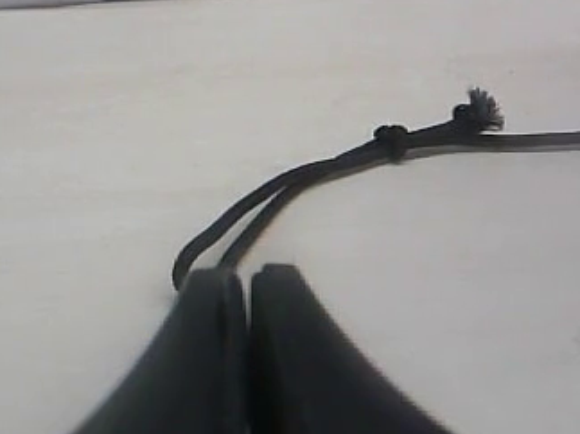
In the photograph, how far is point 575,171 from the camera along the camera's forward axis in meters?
0.480

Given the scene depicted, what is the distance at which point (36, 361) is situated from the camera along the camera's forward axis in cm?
37.2

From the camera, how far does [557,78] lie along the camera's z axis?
558 mm

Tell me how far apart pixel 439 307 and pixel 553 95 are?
0.205 m

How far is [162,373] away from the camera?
3.43 inches

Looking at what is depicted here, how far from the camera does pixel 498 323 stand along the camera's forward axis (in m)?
0.391

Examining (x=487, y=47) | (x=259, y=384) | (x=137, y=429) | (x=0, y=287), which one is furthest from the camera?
(x=487, y=47)

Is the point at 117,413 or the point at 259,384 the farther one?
the point at 259,384

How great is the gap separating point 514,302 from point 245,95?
221 millimetres

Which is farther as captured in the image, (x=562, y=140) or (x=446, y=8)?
(x=446, y=8)

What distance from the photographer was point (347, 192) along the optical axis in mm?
466

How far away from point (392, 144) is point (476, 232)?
76 mm

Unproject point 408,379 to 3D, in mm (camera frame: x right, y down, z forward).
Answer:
(47, 64, 366)

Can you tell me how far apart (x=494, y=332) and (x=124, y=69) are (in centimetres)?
30.7

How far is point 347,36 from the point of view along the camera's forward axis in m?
0.607

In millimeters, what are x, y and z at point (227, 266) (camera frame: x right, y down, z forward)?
(-29, 23, 411)

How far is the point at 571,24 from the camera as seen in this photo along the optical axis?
618 millimetres

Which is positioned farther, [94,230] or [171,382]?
[94,230]

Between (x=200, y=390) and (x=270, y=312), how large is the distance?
18 millimetres

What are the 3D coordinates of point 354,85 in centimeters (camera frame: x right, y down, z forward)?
(4.1, -8.3, 55.3)

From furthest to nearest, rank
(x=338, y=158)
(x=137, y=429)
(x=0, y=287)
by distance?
1. (x=338, y=158)
2. (x=0, y=287)
3. (x=137, y=429)

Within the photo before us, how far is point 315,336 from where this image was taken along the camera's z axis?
9.5 cm

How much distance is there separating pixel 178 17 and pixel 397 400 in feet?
1.916
